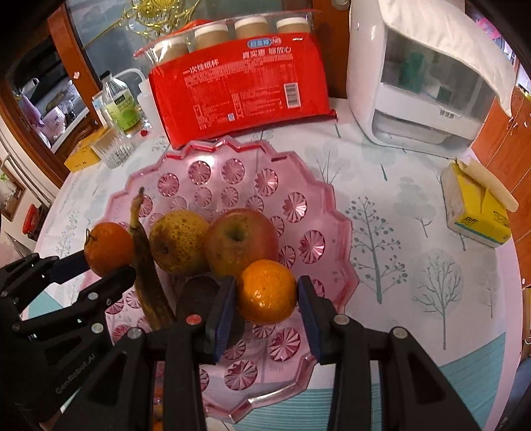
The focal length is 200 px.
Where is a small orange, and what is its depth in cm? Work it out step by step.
Position in the image: (268, 286)
Edges: (238, 291), (296, 291)
Size in pixels = 296 - 238 = 58 px
Real size ≈ 3.3 cm
Depth = focal length * real size / size in pixels = 200 * 3.3 / 58 = 11.4 cm
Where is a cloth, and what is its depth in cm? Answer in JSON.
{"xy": [390, 192], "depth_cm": 23.6}
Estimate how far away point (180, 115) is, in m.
0.26
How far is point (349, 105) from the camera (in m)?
0.32
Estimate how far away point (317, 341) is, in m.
0.07
